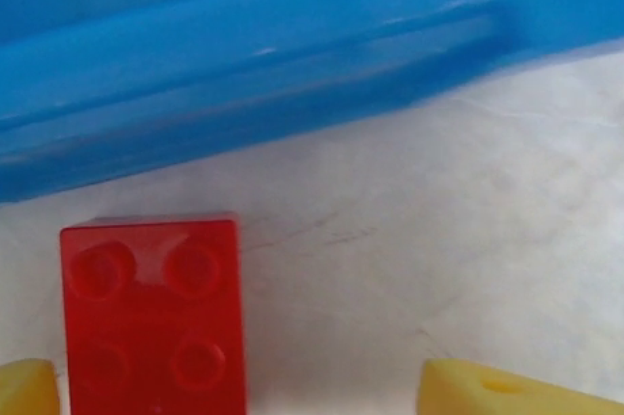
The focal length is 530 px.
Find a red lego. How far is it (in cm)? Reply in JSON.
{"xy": [152, 303], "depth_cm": 9.4}
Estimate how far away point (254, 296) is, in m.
0.11
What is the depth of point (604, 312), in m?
0.11
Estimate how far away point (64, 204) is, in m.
0.11
